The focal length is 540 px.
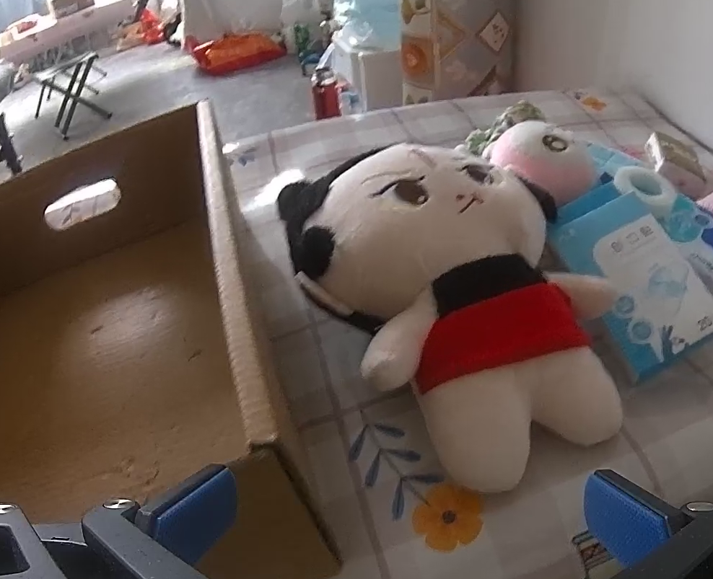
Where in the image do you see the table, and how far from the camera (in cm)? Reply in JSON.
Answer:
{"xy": [661, 433], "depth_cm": 24.6}

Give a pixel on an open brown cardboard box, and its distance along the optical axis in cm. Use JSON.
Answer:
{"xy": [47, 318], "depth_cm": 41.0}

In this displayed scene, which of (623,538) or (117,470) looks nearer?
(623,538)

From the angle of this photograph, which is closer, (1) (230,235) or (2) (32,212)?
(1) (230,235)

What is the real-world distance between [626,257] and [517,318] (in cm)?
10.2

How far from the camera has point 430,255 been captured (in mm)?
262

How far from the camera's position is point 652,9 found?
535 millimetres

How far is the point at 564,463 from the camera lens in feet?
0.807

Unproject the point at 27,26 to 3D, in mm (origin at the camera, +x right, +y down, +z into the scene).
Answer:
(-1537, -1244, 1934)

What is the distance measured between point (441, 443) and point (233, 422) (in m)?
0.131

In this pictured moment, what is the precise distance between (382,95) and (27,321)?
33.29 inches

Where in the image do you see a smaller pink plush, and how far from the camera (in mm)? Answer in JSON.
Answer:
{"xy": [543, 156], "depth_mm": 356}

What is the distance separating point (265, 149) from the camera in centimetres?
56.4

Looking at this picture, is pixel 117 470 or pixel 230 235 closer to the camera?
pixel 230 235

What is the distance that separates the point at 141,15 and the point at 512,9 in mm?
2667

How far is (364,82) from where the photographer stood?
105.7cm

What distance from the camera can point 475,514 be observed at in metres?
0.235

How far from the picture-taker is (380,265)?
267 millimetres

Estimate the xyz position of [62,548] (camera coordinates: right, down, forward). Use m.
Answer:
(-0.055, 0.045, 0.079)

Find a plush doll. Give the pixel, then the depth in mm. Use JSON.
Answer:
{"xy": [467, 296], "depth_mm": 252}

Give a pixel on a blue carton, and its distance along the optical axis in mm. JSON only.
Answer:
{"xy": [633, 288], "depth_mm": 284}

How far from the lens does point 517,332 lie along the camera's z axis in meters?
0.244
